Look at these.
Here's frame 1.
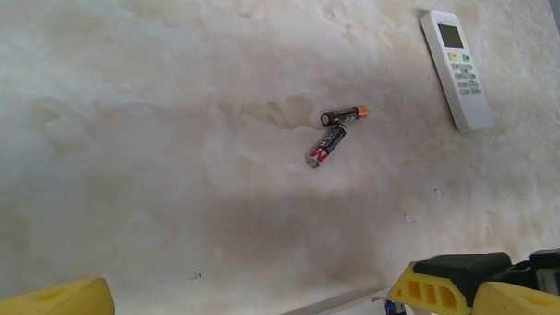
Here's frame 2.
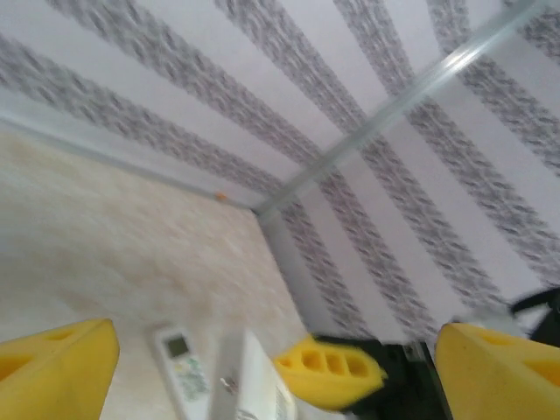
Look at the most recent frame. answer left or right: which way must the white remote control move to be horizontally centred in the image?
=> right
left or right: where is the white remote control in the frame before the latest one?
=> right
